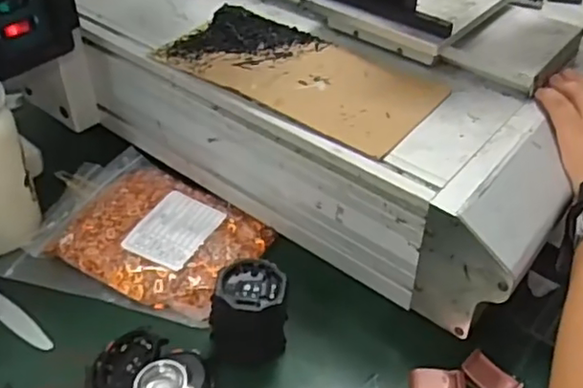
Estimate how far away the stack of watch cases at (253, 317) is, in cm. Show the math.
Opposite edges: (248, 258), (248, 364)
True size ≈ 8.1 cm
Apparent size = 364 - 258 = 106 px
Focal length ≈ 610 px
Depth = focal length × true size / apparent size = 610 × 8.1 / 106 = 46.6 cm
